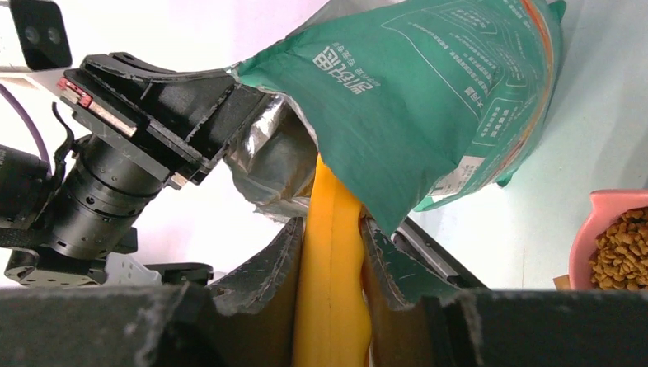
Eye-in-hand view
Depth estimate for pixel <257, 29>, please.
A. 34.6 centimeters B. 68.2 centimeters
B. 68.2 centimeters
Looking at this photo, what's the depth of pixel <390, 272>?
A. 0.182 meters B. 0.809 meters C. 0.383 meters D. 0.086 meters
D. 0.086 meters
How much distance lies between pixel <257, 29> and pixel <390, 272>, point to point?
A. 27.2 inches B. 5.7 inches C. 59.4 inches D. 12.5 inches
A. 27.2 inches
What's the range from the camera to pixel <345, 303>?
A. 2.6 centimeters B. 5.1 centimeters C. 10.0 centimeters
C. 10.0 centimeters
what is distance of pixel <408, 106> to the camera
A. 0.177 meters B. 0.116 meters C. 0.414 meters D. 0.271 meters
A. 0.177 meters
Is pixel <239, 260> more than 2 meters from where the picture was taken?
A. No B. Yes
A. No
